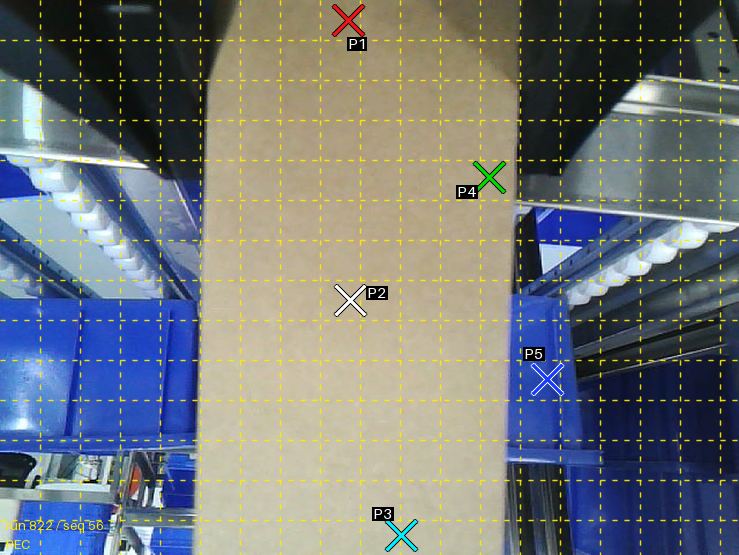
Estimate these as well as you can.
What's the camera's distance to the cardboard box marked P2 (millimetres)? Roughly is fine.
88 mm
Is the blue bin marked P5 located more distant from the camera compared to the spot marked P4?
yep
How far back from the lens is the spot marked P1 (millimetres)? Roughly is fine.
90 mm
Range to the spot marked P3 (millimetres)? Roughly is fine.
88 mm
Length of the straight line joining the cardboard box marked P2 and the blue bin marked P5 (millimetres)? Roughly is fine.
550 mm
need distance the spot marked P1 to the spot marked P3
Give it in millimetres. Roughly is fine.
80 mm
